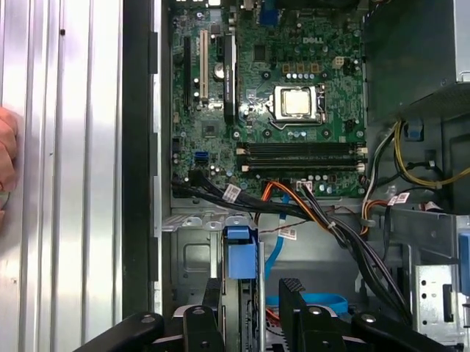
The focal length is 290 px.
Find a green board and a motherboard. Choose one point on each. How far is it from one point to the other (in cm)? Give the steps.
Green board: at (302, 45), depth: about 37.7 cm
Motherboard: at (266, 89), depth: about 37.4 cm
Gap in the image plane: about 7.6 cm
Depth gap = 37.7 - 37.4 = 0.3 cm
Straight-line distance = sqrt(gap in the image plane^2 + depth gap^2) = sqrt(7.6^2 + 0.3^2) = 7.6 cm
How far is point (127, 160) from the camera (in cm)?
20.8
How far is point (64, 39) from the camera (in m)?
0.389
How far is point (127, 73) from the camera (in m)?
0.211
